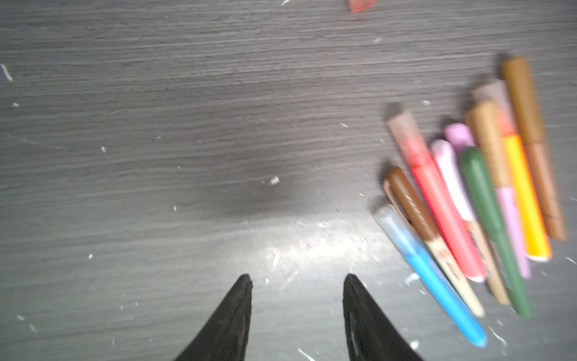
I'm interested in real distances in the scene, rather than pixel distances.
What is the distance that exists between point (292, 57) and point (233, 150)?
0.071m

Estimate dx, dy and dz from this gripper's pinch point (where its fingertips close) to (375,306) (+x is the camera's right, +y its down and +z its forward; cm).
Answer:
(2.9, -0.6, -2.1)

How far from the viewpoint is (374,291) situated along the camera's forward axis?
16.2 centimetres

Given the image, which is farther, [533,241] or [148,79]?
[533,241]

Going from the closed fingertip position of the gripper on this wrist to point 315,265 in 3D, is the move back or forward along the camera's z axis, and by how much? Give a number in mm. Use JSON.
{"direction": "forward", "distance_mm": 61}

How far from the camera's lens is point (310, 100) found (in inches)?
5.49

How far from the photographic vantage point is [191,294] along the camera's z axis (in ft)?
0.499

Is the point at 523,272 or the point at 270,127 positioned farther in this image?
the point at 523,272

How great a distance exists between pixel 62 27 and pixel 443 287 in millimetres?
304

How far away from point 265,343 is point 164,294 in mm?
86

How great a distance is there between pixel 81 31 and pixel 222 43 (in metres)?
0.086

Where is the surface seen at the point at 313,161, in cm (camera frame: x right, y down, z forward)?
(1.3, -0.7, 14.5)

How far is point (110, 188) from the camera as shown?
139 mm

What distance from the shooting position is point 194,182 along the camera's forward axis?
0.142 m

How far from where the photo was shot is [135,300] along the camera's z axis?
15.0 cm

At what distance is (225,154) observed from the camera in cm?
14.0

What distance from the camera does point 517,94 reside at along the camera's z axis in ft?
0.458

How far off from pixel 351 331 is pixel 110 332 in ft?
0.606

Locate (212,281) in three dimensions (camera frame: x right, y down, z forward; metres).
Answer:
(-0.063, 0.077, 0.152)

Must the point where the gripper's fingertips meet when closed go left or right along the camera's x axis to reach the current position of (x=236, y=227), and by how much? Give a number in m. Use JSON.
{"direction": "left", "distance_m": 0.043}

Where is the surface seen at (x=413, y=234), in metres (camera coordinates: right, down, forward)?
(0.087, 0.043, 0.150)

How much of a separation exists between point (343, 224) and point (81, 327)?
0.208m

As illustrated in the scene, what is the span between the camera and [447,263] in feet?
0.497

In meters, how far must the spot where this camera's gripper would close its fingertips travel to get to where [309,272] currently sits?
0.066
